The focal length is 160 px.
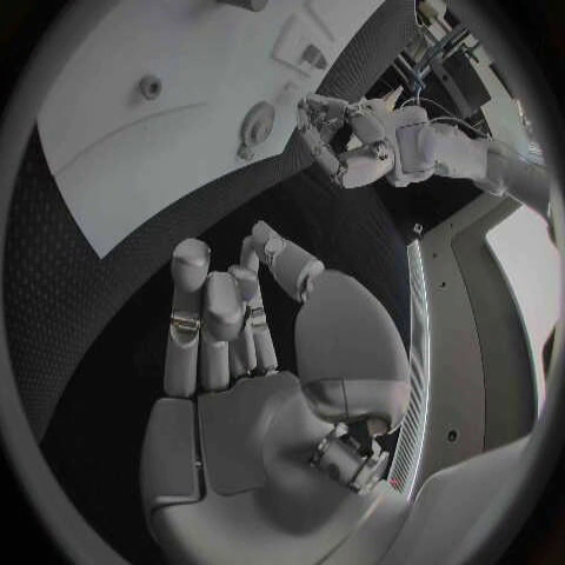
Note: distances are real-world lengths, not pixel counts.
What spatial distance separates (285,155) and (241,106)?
0.269 meters

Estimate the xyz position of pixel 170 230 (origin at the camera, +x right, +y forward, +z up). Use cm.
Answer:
(-17.1, 21.4, 6.6)

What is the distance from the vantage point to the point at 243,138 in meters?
0.191

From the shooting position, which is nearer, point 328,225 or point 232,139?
point 232,139

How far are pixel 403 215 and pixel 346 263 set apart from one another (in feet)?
5.688

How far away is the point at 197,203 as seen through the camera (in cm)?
23.4

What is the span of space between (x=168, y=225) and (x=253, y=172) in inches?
8.10

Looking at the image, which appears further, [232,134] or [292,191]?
[292,191]

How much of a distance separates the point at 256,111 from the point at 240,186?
166 mm

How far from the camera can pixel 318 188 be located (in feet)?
3.820

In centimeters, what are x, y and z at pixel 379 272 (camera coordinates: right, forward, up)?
(103.7, 142.7, 7.4)

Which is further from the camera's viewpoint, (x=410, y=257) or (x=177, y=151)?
(x=410, y=257)

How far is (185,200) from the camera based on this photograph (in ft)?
0.673

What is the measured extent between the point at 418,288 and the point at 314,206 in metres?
1.850

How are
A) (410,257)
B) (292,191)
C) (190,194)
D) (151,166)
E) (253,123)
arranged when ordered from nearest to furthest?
1. (151,166)
2. (253,123)
3. (190,194)
4. (292,191)
5. (410,257)

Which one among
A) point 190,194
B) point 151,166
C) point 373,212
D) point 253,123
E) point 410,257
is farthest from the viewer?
point 410,257

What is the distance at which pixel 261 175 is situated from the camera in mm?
365

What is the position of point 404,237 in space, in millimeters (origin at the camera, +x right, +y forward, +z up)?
(2041, 2050, 574)

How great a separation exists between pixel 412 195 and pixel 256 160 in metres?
2.629

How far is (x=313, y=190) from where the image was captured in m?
1.127

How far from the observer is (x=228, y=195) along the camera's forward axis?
0.307 meters

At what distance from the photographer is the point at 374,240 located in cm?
150.5

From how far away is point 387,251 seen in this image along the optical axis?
1.650 metres
